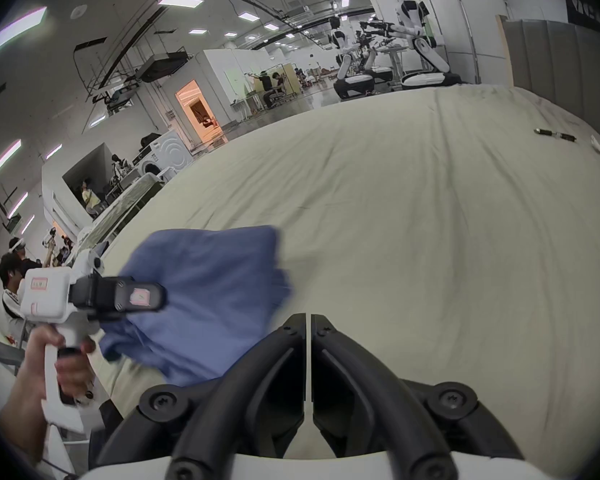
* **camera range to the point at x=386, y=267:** 0.173 m.
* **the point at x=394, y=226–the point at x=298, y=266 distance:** 0.109 m.
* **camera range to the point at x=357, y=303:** 0.161 m.
